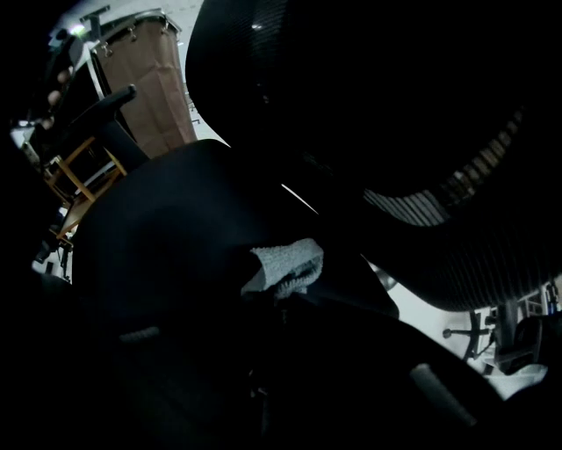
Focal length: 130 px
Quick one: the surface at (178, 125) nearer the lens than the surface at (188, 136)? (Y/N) Y
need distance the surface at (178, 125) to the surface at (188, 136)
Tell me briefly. About 116 millimetres, straight-line.
